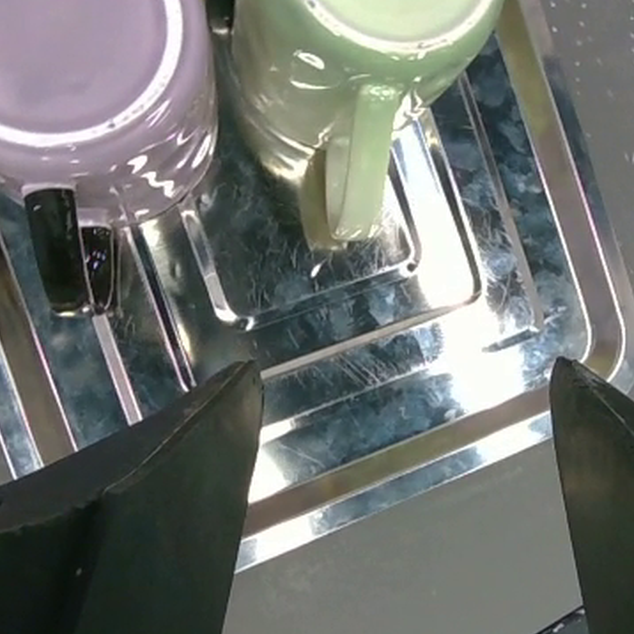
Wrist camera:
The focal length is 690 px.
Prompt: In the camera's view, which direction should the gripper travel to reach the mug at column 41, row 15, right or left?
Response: left

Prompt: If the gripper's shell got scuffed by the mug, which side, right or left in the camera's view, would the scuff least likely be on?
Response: right

